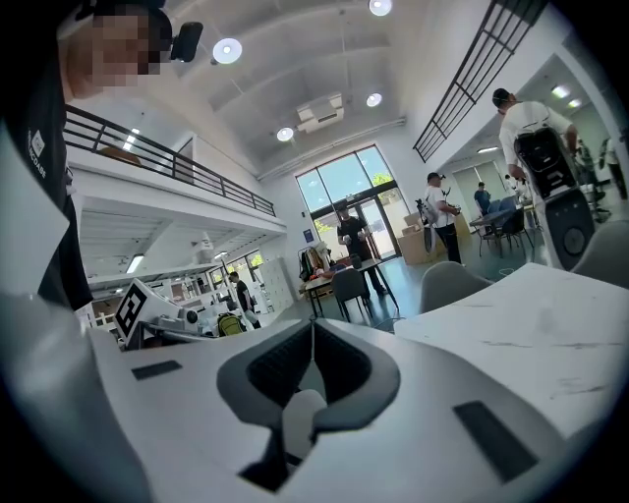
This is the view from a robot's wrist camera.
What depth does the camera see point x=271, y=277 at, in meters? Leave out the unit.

5.082

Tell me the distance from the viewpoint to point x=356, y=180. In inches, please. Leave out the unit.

192.6

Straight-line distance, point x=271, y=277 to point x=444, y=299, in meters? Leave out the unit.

5.028

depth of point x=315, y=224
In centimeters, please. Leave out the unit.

525.9

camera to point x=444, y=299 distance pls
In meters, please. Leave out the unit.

0.669

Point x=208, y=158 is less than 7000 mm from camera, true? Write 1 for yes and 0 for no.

1

